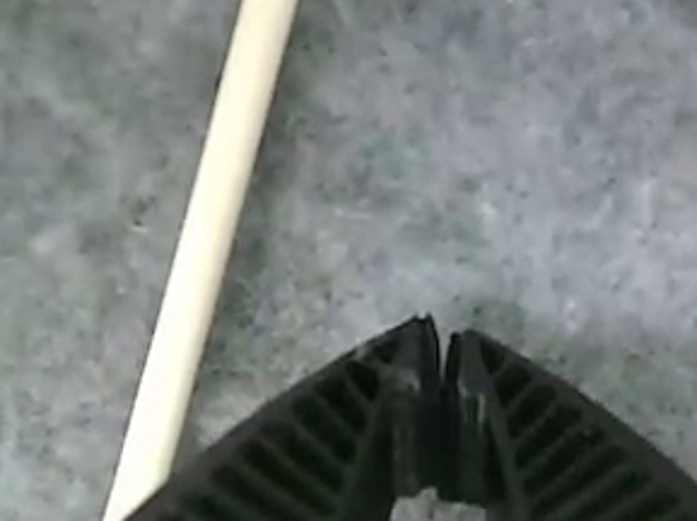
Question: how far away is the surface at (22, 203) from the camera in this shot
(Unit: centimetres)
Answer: Around 13.2 centimetres.

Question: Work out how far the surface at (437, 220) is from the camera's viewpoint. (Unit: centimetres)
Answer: 12.8 centimetres from the camera.

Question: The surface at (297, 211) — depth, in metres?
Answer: About 0.129 metres from the camera.

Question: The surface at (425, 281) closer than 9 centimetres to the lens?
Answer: No

